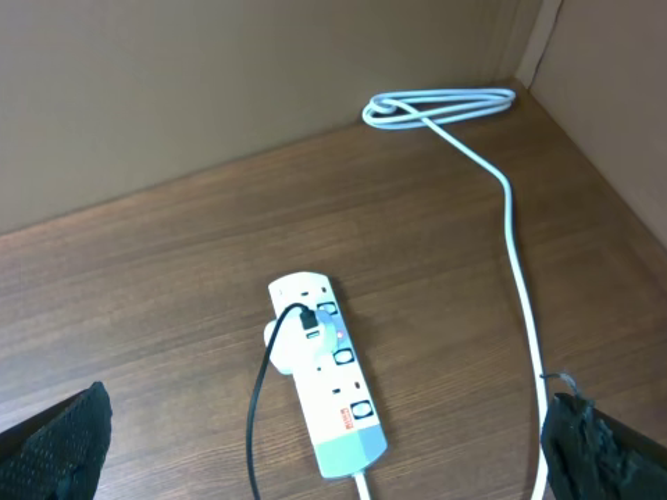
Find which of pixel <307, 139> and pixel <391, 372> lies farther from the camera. Pixel <307, 139>
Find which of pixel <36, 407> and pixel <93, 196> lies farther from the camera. Pixel <93, 196>
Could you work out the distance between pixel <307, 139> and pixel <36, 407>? 45.2 centimetres
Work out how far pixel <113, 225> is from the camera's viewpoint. 57.7 centimetres
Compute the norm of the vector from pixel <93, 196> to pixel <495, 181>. 52.0 centimetres
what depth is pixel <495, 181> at 57.3 centimetres
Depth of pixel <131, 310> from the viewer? 51.4 centimetres
